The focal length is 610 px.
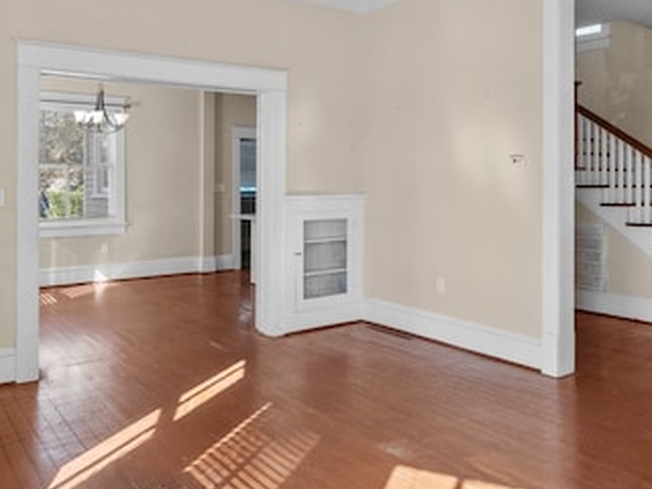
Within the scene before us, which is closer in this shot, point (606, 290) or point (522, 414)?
point (522, 414)

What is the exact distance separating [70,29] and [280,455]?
3181mm

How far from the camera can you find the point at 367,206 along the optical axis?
580cm

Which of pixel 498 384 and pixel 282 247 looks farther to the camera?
pixel 282 247

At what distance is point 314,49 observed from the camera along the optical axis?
212 inches

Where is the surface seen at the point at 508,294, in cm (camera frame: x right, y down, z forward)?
(136, 36, 453)

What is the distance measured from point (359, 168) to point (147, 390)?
2804mm

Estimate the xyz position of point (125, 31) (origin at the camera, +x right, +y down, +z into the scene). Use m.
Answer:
(-1.48, -1.58, 4.42)

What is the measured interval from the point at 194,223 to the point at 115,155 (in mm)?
1459

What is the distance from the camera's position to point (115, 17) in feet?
14.4

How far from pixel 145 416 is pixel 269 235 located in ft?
6.79

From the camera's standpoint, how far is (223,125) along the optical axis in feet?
29.7

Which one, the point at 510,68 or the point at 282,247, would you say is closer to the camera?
the point at 510,68

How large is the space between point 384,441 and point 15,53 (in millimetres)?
3386

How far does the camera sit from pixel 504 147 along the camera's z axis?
4459 millimetres

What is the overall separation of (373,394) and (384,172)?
2317mm

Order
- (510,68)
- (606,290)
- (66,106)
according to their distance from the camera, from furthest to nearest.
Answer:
(66,106), (606,290), (510,68)

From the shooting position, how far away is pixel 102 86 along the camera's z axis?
8016mm

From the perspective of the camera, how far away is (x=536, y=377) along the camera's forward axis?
4.18 meters

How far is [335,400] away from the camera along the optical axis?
12.6 feet

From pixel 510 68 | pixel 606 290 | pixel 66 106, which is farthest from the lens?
pixel 66 106

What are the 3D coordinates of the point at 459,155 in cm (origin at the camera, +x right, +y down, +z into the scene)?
(109, -73, 484)

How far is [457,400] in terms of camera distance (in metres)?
3.81
